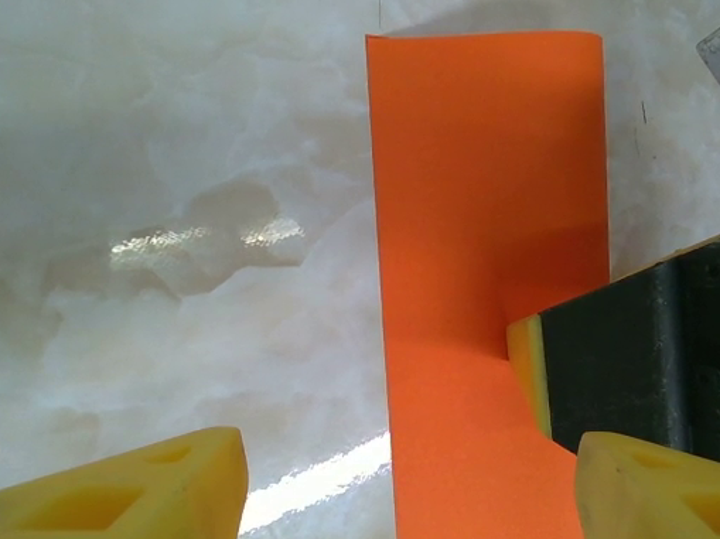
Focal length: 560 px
Measured along the approach axis, the fingertips are short of the narrow rectangle located at (488, 265) by 4.3 inches.
Aligning the TCP with the narrow rectangle located at (488, 265) requires a shift to the right.
